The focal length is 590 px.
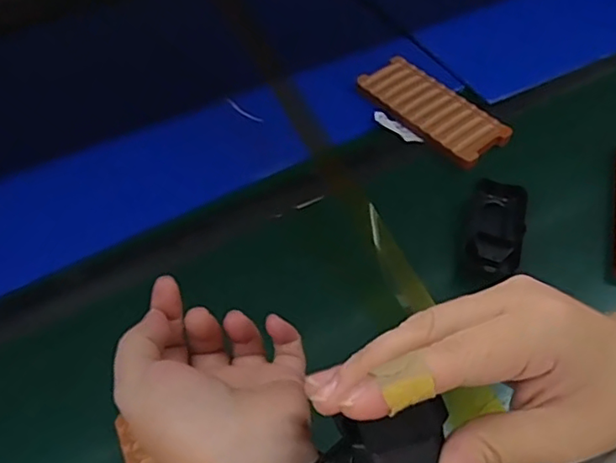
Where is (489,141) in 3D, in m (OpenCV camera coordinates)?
(0.195, -0.097, 0.633)

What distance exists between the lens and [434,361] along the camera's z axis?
7.83 inches

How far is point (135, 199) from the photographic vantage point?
0.674 meters

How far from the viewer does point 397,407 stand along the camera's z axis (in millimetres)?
195

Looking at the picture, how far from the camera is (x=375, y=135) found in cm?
65.2

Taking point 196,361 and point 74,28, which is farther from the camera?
point 74,28

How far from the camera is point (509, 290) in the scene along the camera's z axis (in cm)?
22.1

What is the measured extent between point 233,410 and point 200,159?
47.3 centimetres

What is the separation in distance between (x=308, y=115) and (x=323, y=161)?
5.2cm

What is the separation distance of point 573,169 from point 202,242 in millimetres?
538

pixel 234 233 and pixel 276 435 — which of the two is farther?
pixel 234 233

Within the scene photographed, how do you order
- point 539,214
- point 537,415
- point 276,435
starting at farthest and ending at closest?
point 539,214 → point 276,435 → point 537,415

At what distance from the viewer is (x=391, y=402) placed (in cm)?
19.4

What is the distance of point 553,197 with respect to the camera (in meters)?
0.829

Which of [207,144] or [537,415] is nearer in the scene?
[537,415]

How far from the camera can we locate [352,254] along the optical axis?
22.03 inches

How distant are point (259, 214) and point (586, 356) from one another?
41.3 cm

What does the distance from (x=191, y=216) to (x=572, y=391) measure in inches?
16.95

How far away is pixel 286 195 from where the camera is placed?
0.595 meters

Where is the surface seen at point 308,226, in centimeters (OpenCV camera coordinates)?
(0.0, -0.4, 57.6)

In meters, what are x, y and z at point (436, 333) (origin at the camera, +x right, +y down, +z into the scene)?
(0.047, 0.037, 0.212)

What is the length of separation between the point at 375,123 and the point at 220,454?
0.490 meters

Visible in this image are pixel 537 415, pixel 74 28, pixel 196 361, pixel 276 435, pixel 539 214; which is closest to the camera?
pixel 537 415
